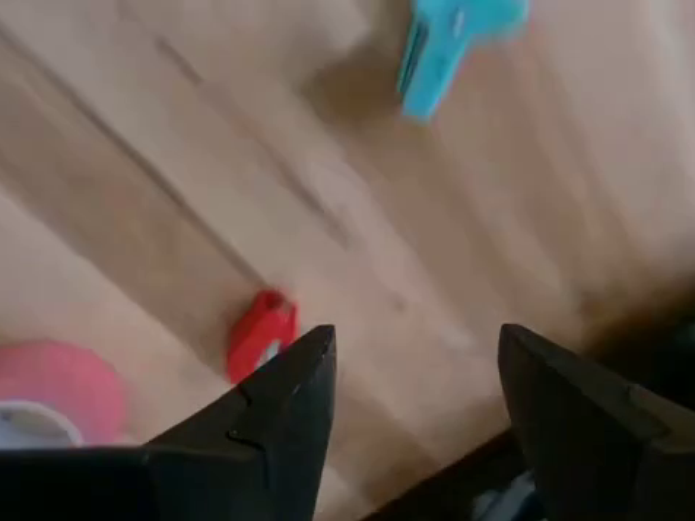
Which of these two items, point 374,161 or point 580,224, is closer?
point 374,161

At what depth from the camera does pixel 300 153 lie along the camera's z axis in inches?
6.99

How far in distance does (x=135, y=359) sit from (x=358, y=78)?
147 mm

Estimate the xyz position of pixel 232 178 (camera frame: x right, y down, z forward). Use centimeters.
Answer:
(-4.2, -3.0, 17.9)

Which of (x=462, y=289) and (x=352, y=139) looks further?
(x=462, y=289)

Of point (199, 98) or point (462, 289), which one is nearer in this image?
point (199, 98)

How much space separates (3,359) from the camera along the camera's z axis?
0.191 metres

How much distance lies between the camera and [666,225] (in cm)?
21.1

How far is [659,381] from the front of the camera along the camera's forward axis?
0.211 metres

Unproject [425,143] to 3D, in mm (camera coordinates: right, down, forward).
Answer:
(30, -45, 181)

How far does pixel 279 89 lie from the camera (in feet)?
0.549

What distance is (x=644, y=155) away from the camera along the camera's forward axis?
0.638ft

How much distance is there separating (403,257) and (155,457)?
170mm

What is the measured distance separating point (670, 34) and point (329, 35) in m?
0.132

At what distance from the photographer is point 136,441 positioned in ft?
0.740

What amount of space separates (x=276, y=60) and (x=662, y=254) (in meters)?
0.196

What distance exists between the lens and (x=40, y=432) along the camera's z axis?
18.9 cm

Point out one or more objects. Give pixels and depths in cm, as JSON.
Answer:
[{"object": "small red stapler", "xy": [259, 332], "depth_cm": 19.6}, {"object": "teal stapler remover", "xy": [453, 44], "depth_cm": 13.7}, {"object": "pink tape roll", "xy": [15, 407], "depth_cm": 18.2}]
